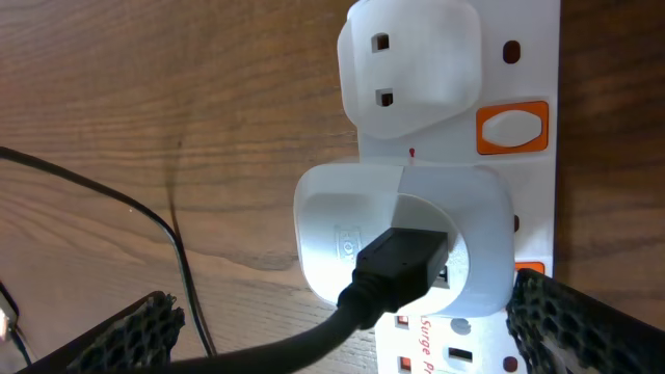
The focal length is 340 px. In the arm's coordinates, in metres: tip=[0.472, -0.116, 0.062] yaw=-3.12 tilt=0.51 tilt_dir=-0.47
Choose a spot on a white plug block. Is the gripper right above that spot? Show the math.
White plug block: at (409, 41)
Spot straight below the gripper: (348, 287)
Gap right in the image ≈ 0.010 m
Gap up in the image ≈ 0.077 m
Image right, in the arm's axes = (cos(yaw), sin(yaw)) = (cos(-3.12), sin(-3.12)) = (-1.000, -0.022)
Image up, in the arm's axes = (-sin(yaw), cos(yaw)) = (0.022, -1.000)
Move = gap right × image right + gap up × image up = 0.010 × (-1.000, -0.022) + 0.077 × (0.022, -1.000) = (-0.008, -0.077) m
Goal = tip + move = (0.472, -0.116) + (-0.008, -0.077) = (0.464, -0.193) m
Distance to move = √((-0.008)² + (-0.077)²) = 0.077 m
Lined up (within 0.02 m)? 0.077 ≥ 0.02, so no
